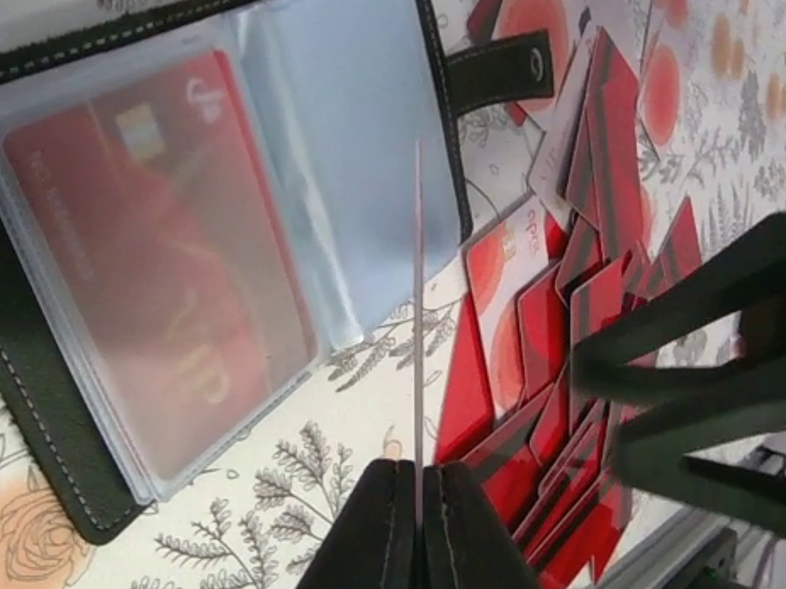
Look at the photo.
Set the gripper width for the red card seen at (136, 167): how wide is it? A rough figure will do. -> Around 51mm, I'd say.
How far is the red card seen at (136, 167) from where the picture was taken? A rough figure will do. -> Depth: 153mm.
